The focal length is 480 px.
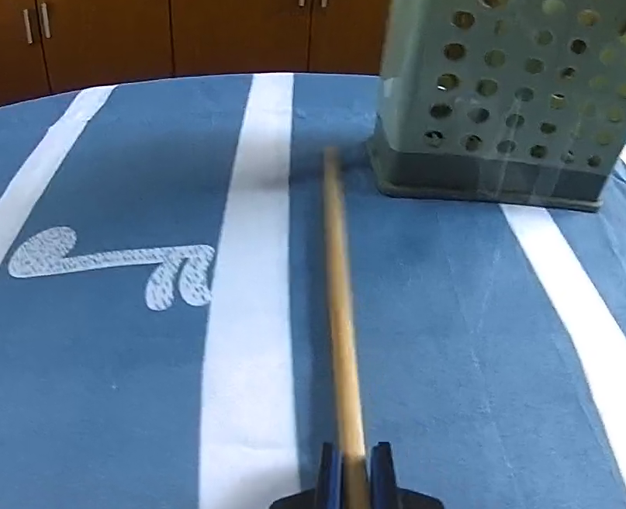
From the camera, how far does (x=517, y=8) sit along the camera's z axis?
161 mm

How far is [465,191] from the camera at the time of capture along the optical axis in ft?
0.741

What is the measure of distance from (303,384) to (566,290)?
121mm

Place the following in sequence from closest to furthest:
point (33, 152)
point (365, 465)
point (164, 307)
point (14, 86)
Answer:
point (365, 465) < point (164, 307) < point (33, 152) < point (14, 86)

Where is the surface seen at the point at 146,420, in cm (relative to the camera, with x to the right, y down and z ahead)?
(-5.2, 4.8, 13.2)

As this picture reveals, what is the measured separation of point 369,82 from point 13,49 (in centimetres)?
129.1

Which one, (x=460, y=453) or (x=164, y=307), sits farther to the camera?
(x=164, y=307)

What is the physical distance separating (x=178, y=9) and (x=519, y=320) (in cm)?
128.1

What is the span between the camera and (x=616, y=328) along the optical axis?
0.168 metres

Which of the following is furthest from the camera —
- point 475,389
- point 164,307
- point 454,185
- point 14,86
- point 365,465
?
point 14,86

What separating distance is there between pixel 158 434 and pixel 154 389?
1.6cm

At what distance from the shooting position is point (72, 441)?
0.125 metres

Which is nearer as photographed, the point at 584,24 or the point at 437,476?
the point at 437,476

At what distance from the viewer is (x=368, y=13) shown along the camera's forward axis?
1219 mm

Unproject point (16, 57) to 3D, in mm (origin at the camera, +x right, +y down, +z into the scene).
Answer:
(-864, -615, 1116)

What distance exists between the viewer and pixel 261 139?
0.262 metres

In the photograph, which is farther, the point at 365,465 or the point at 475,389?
the point at 475,389

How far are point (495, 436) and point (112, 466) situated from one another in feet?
0.382

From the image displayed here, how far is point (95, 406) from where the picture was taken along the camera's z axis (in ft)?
0.441

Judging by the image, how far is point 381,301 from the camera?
17.3 centimetres

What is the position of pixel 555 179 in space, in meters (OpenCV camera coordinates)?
(0.123, -0.043, 0.222)

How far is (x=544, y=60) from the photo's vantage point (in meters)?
0.177

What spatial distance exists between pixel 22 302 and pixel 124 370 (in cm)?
6.3
